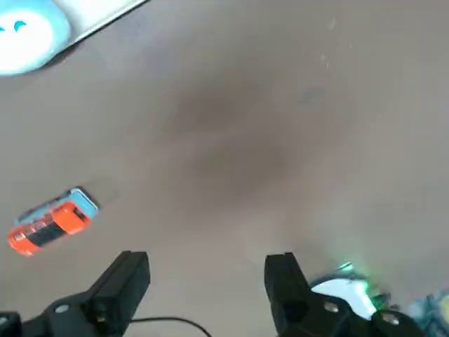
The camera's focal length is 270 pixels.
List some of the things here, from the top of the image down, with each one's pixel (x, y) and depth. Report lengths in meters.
1. light blue plush toy: [32, 32]; 0.261 m
2. light blue toy car: [77, 195]; 0.402 m
3. orange toy car: [66, 217]; 0.381 m

